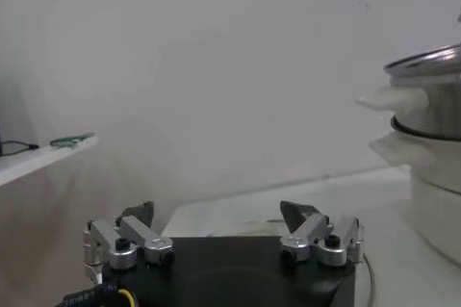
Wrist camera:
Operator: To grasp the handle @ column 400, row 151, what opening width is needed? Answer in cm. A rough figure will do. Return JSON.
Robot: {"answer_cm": 3}
